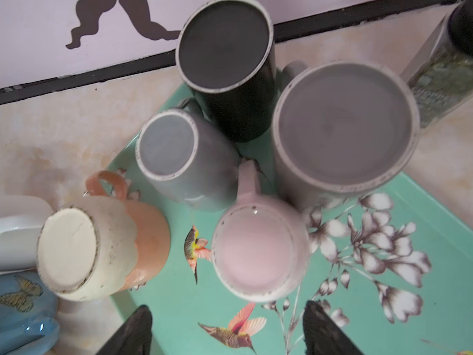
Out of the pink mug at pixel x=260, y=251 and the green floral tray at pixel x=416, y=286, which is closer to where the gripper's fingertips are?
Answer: pink mug
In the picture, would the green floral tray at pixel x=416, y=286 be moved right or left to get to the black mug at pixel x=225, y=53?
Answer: left
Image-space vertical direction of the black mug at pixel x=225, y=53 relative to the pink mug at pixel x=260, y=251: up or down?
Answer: up
